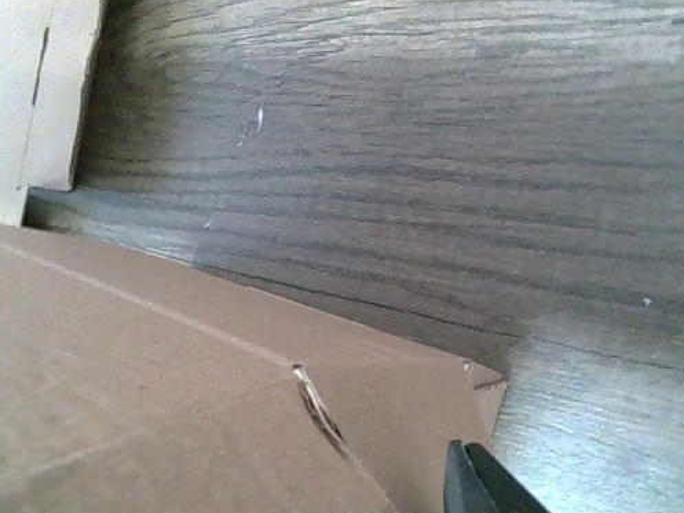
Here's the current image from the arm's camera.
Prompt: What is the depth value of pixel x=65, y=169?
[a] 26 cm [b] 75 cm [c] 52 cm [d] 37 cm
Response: d

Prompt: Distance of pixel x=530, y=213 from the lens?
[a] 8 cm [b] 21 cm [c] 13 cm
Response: b

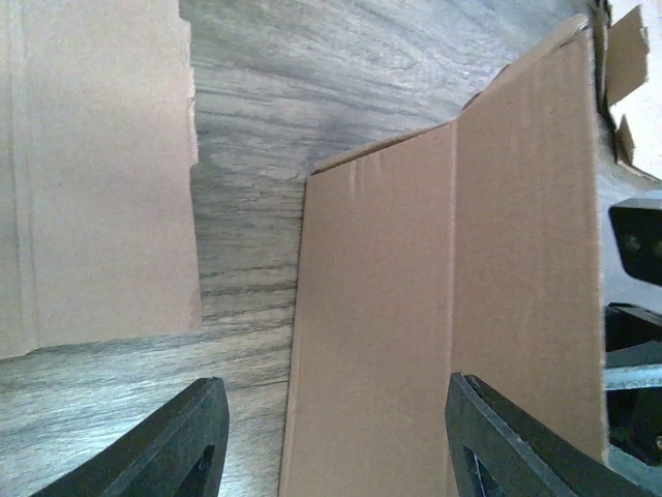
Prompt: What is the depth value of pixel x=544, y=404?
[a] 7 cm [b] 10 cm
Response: b

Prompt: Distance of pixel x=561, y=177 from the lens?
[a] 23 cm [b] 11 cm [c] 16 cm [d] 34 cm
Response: b

